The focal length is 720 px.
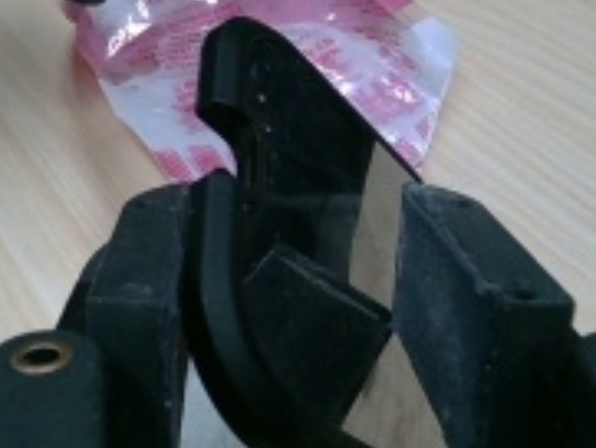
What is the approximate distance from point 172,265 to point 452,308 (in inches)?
1.30

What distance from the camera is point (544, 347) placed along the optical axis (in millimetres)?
77

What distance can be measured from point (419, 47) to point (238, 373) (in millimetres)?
253

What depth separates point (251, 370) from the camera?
0.09m

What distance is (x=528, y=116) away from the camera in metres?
0.32

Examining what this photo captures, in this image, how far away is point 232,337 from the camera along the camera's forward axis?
8.8cm

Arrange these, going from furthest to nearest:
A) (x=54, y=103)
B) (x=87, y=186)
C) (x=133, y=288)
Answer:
1. (x=54, y=103)
2. (x=87, y=186)
3. (x=133, y=288)

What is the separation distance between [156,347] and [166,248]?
0.050ft

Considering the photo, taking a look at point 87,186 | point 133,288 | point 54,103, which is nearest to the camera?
point 133,288

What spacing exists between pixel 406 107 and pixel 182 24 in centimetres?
10.7

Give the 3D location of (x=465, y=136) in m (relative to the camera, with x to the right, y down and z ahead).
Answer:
(0.070, -0.037, 0.309)

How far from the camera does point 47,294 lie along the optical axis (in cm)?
24.6

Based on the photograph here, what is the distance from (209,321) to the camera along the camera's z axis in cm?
8.8

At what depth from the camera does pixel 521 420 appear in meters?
0.08

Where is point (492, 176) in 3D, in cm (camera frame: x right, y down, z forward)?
(7.8, -1.9, 29.7)

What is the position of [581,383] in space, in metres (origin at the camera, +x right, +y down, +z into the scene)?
(0.027, 0.015, 0.071)

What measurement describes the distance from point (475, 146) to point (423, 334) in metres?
0.23

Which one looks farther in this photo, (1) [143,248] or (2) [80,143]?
(2) [80,143]

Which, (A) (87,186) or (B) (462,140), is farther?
(B) (462,140)

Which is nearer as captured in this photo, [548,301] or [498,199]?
[548,301]

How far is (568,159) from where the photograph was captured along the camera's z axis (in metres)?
0.30

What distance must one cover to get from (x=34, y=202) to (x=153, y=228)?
200 mm

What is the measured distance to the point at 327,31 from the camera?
308mm
